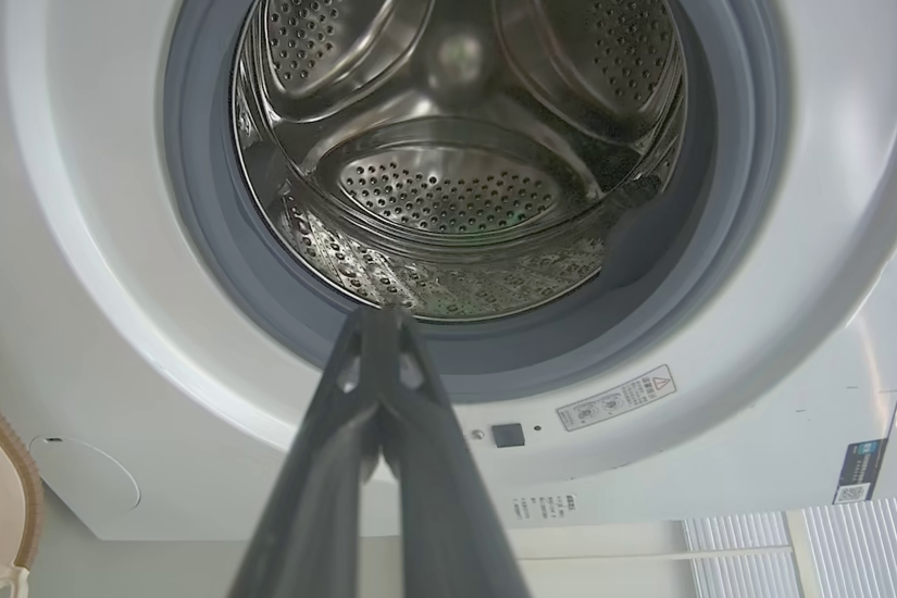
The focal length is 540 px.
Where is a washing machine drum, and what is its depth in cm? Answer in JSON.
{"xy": [468, 153], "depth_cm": 70.1}
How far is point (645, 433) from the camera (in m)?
0.385
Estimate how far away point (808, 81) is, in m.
0.256
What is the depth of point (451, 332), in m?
0.442
